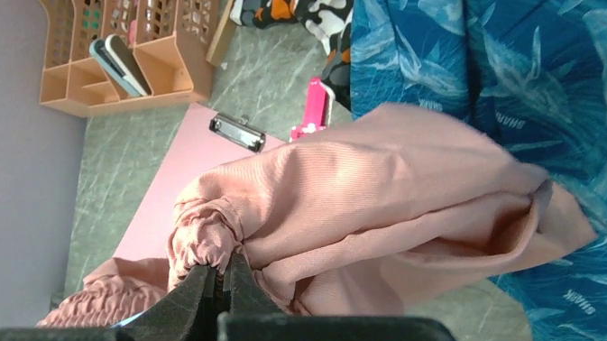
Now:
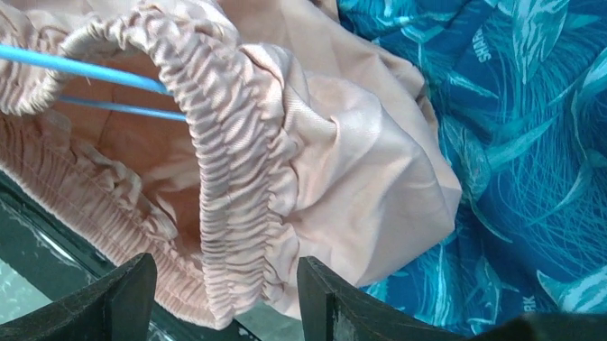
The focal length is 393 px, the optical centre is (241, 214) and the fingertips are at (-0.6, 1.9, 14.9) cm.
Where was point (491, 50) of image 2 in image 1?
[520, 118]
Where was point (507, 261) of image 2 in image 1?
out of view
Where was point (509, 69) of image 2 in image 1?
[548, 121]
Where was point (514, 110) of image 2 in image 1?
[583, 143]
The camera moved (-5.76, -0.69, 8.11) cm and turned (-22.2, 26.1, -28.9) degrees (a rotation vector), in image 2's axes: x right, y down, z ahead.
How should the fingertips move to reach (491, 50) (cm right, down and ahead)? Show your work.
Match in image 1: (520, 118)
Lens distortion: small
Without the rotation = (520, 118) rotated by (22.2, -26.1, 28.9) degrees = (369, 77)
Shift in x = 369 - 491 = -122 px
Pixels from centre = 369 - 241 = 128 px
Depth = (focal length * move right - pixels from centre * move ahead) / shift = (393 * (-5.76) - 128 * 8.11) / (-122) = (-2263.68 - 1038.08) / (-122) = -3301.76 / (-122) = 27.1 cm
Right of the camera ~ 17.5 cm
Down from the camera ~ -11.4 cm
Offset = (right, down, depth) - fingertips = (17.5, -11.4, 27.1) - (-0.6, 1.9, 14.9) = (18.1, -13.3, 12.2) cm
If I closed now, would that point be between the fingertips? no
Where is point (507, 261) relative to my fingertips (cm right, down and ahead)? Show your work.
Match in image 1: out of view, so can't triangulate
Estimated depth ~ 24.7 cm
Right of the camera ~ 16.9 cm
Down from the camera ~ 3.0 cm
Offset = (right, down, depth) - fingertips = (16.9, 3.0, 24.7) - (-0.6, 1.9, 14.9) = (17.5, 1.1, 9.8) cm
If I closed now, would that point be between the fingertips? no
